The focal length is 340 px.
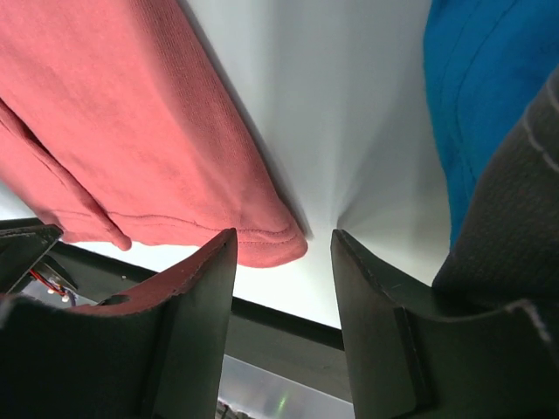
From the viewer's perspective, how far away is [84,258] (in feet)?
1.197

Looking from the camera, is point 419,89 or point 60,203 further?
point 60,203

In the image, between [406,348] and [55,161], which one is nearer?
[406,348]

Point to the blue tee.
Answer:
[476, 78]

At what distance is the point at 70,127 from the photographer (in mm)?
180

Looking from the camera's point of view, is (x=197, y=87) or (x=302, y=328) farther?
(x=302, y=328)

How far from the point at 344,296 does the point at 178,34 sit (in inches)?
4.46

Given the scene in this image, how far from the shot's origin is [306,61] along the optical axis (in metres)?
0.111

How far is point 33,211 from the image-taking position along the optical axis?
320mm

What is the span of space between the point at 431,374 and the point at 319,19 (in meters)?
0.099

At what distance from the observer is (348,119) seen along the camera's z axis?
0.120 m

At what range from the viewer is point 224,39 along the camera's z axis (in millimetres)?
115

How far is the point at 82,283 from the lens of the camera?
0.422 metres

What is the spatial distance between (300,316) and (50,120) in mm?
210

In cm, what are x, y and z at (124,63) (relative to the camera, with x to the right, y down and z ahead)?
(-6.0, -6.1, 13.1)

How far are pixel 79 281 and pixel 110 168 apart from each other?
0.299 meters

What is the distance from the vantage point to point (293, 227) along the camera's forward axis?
0.162 metres

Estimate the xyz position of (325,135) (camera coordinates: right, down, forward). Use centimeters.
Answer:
(2.1, -3.1, 12.9)
